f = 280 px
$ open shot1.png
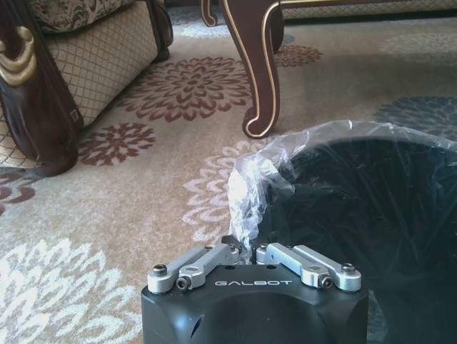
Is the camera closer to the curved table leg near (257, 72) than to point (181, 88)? yes
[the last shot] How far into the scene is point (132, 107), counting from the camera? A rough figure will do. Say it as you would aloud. ninety-six centimetres
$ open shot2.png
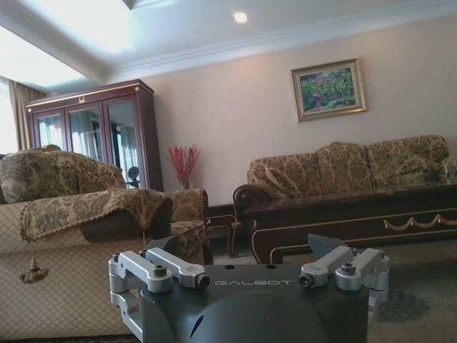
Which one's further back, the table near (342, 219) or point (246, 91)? point (246, 91)
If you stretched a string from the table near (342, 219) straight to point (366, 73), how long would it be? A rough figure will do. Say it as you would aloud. two hundred sixty-four centimetres
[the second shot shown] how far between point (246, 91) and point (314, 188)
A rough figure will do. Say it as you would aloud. one hundred forty-five centimetres
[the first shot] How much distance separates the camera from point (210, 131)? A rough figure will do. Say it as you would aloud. eighty centimetres
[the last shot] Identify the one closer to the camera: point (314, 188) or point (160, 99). point (314, 188)
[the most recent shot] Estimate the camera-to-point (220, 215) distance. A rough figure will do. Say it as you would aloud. two hundred sixty-two centimetres
